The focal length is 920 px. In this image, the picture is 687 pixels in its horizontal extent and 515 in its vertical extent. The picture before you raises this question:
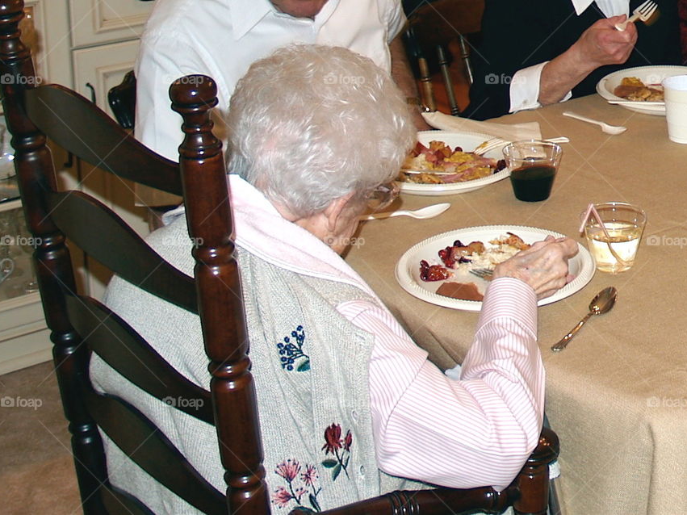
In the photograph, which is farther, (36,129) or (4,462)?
(4,462)

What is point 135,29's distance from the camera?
2.51m

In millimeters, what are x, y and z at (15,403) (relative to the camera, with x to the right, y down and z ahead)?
(-896, 398, 2513)

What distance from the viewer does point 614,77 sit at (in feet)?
6.76

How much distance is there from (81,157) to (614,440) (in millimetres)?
658

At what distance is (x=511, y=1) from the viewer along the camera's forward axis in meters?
2.27

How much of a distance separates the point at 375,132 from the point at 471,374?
0.31 m

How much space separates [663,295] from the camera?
4.04ft

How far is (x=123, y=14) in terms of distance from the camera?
8.13 feet

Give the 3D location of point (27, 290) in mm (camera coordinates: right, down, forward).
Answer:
(-907, 96, 2634)

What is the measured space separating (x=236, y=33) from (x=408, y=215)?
571 mm

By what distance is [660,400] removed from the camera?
3.37ft

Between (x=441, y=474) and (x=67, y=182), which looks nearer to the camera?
(x=441, y=474)

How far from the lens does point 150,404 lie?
3.50 feet

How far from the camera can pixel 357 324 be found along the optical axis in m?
1.00

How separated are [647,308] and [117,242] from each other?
2.28 feet

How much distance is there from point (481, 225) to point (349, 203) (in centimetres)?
39

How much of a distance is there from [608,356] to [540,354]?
80 millimetres

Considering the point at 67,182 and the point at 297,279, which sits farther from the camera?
the point at 67,182

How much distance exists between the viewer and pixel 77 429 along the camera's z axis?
1228 mm

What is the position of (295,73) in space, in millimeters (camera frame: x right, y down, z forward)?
(-57, -216, 1087)

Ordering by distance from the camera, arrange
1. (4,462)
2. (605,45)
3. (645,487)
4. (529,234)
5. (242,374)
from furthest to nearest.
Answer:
(4,462) → (605,45) → (529,234) → (645,487) → (242,374)

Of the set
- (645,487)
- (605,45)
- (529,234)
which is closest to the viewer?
(645,487)
